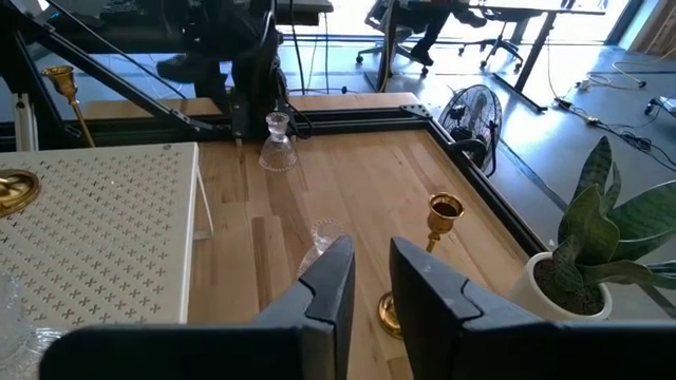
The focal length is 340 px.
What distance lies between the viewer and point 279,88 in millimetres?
640

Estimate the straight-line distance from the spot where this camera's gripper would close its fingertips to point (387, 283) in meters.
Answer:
0.38

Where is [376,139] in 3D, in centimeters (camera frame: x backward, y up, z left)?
(-74.4, 11.1, -6.9)

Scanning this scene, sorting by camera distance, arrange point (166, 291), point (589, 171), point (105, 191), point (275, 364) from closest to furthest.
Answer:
point (275, 364), point (166, 291), point (105, 191), point (589, 171)

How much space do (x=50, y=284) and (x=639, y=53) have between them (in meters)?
6.43

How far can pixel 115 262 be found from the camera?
0.27 m

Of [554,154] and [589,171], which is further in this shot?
[554,154]

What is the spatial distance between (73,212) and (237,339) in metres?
0.36

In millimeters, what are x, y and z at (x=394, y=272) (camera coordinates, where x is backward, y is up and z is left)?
(-99, -24, -14)

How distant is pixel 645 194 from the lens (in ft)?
1.17

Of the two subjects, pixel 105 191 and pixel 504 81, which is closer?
pixel 105 191

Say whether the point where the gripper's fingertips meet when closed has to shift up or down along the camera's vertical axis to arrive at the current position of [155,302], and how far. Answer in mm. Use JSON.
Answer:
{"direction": "down", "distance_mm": 64}

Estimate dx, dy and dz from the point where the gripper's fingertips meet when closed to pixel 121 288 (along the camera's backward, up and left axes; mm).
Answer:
(-148, -56, 180)

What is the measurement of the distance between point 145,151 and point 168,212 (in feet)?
0.36

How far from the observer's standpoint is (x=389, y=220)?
0.56 meters

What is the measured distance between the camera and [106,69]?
549mm

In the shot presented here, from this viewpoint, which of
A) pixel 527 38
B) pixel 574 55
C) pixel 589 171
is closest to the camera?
pixel 589 171

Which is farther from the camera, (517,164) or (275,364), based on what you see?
(517,164)

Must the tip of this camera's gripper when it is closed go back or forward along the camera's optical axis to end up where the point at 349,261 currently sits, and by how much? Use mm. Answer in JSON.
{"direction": "back", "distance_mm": 24}

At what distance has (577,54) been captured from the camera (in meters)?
4.46

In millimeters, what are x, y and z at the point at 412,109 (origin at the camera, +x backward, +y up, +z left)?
(-831, 199, -164)

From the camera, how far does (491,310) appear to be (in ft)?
0.20

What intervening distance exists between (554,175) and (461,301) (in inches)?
106.23

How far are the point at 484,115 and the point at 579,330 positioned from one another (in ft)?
6.79

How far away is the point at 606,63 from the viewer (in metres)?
4.28

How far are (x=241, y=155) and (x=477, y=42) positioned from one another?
4.00m

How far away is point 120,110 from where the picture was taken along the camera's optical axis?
71.2 centimetres
